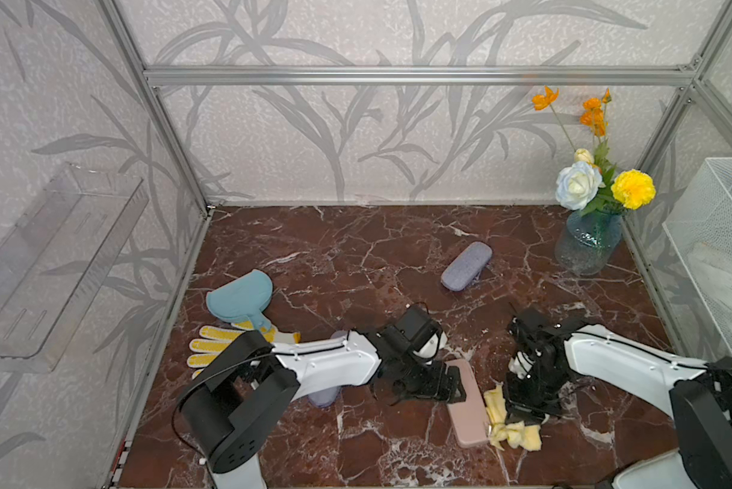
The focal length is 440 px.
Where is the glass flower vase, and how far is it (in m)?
(587, 240), 1.009 m
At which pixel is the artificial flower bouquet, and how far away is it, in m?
(608, 195), 0.862 m
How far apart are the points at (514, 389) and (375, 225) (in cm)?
57.5
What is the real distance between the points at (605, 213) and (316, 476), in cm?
78.5
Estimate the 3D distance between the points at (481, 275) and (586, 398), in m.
0.350
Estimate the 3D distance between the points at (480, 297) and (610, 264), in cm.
34.3
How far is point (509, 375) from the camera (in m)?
0.793
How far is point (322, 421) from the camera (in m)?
0.865
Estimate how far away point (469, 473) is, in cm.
80.5
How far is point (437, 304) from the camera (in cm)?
104.0
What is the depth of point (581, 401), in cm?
88.6
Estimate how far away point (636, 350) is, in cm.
55.8
